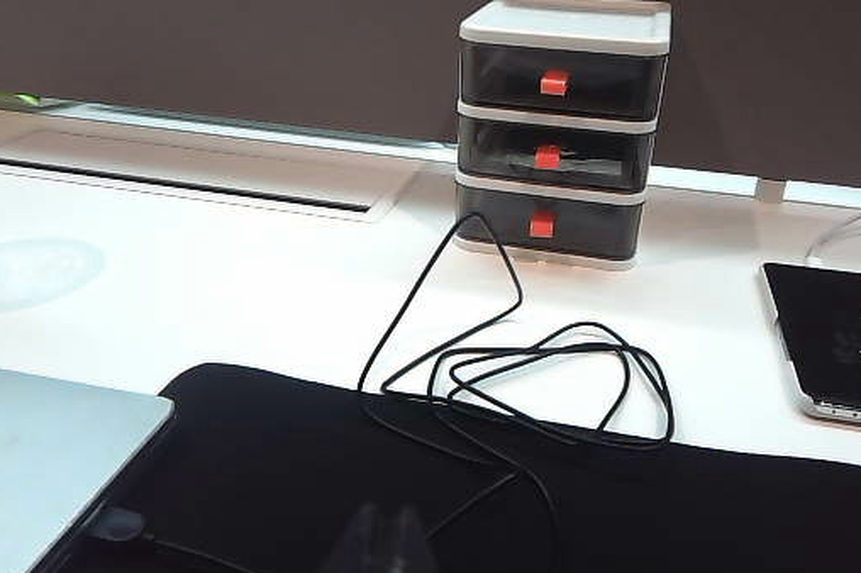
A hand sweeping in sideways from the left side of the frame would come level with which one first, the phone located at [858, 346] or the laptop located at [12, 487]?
the laptop

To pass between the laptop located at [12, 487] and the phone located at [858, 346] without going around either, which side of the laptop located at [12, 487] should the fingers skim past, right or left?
right

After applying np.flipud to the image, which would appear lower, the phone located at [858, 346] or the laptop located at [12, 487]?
the phone

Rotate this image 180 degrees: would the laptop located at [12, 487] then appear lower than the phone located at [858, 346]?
no

